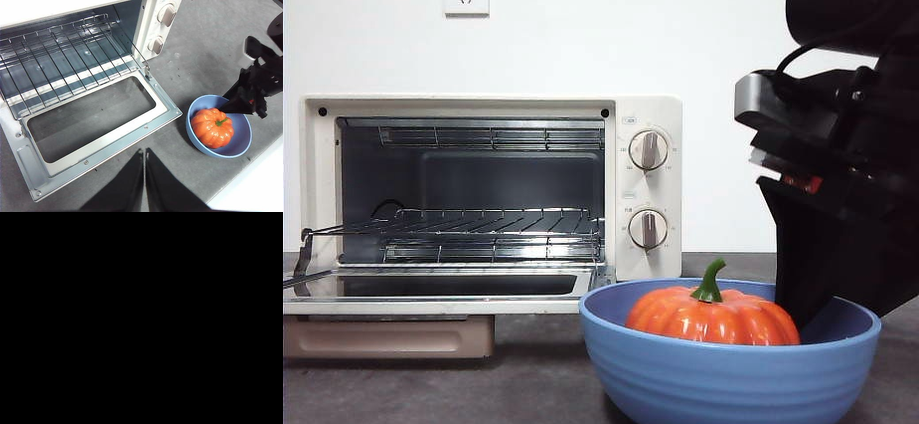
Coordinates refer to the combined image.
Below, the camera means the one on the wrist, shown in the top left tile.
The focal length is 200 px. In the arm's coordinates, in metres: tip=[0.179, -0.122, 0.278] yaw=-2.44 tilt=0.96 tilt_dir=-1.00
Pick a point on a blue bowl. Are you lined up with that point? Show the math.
Blue bowl: at (242, 141)
Going straight down, the gripper lands at: (118, 209)
Error right in the image: about 0.238 m
Error up in the image: about 0.120 m
Image right, in the arm's axes = (cos(yaw), sin(yaw)) = (cos(-2.44), sin(-2.44)) = (-0.764, -0.645)
Image up, in the arm's axes = (-sin(yaw), cos(yaw)) = (0.645, -0.764)
Move = error right * image right + error up * image up = 0.238 * (-0.764, -0.645) + 0.120 * (0.645, -0.764) = (-0.104, -0.245) m
Goal = tip + move = (0.179, -0.122) + (-0.104, -0.245) = (0.075, -0.367) m
Distance to move = sqrt((-0.104)^2 + (-0.245)^2) = 0.266 m
Lined up (within 0.02 m)? 0.266 >= 0.02, so no
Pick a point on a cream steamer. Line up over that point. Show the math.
Cream steamer: at (150, 18)
Going straight down, the gripper lands at: (118, 209)
Error right in the image: about 0.028 m
Error up in the image: about 0.292 m
Image right, in the arm's axes = (cos(yaw), sin(yaw)) = (cos(-2.44), sin(-2.44)) = (-0.764, -0.645)
Image up, in the arm's axes = (-sin(yaw), cos(yaw)) = (0.645, -0.764)
Move = error right * image right + error up * image up = 0.028 * (-0.764, -0.645) + 0.292 * (0.645, -0.764) = (0.167, -0.241) m
Goal = tip + move = (0.179, -0.122) + (0.167, -0.241) = (0.346, -0.363) m
Distance to move = sqrt(0.167^2 + (-0.241)^2) = 0.293 m
Lined up already (within 0.02 m)? 0.293 >= 0.02, so no
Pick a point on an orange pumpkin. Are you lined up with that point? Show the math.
Orange pumpkin: at (213, 127)
Going straight down, the gripper lands at: (118, 209)
Error right in the image: about 0.174 m
Error up in the image: about 0.141 m
Image right, in the arm's axes = (cos(yaw), sin(yaw)) = (cos(-2.44), sin(-2.44)) = (-0.764, -0.645)
Image up, in the arm's axes = (-sin(yaw), cos(yaw)) = (0.645, -0.764)
Move = error right * image right + error up * image up = 0.174 * (-0.764, -0.645) + 0.141 * (0.645, -0.764) = (-0.042, -0.220) m
Goal = tip + move = (0.179, -0.122) + (-0.042, -0.220) = (0.137, -0.342) m
Distance to move = sqrt((-0.042)^2 + (-0.220)^2) = 0.224 m
Lined up (within 0.02 m)? 0.224 >= 0.02, so no
